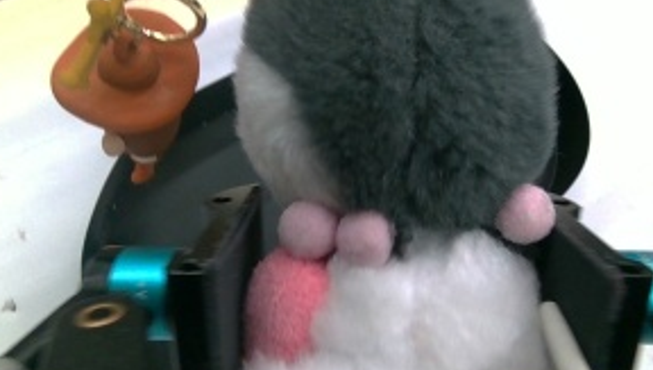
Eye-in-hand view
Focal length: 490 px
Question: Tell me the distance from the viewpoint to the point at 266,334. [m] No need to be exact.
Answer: In camera coordinates, the point at 266,334 has a depth of 0.08 meters.

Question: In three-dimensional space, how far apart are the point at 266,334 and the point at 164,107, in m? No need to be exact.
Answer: A straight line from the point at 266,334 to the point at 164,107 would be 0.08 meters long.

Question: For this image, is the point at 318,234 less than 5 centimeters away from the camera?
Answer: no

